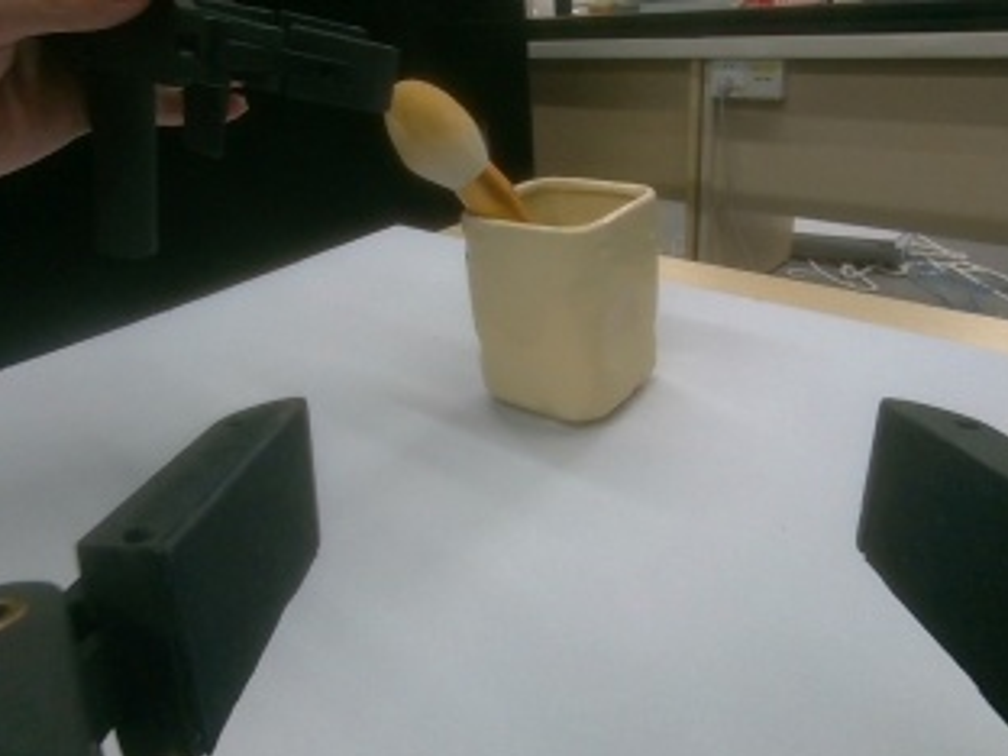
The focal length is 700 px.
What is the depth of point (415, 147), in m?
0.315
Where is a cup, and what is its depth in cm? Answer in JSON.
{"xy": [567, 298], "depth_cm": 32.9}
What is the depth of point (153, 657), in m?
0.064
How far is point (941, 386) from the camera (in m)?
0.376
